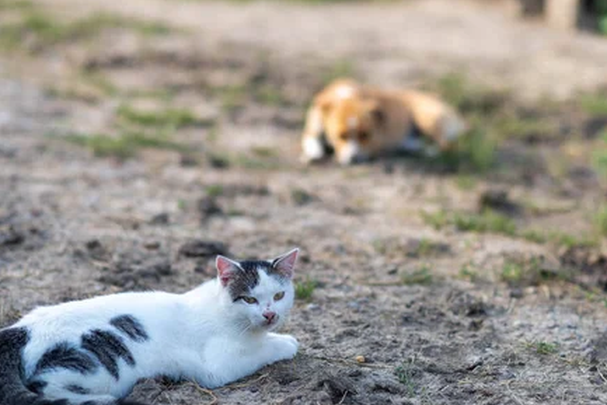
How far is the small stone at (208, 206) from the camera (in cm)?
642.2
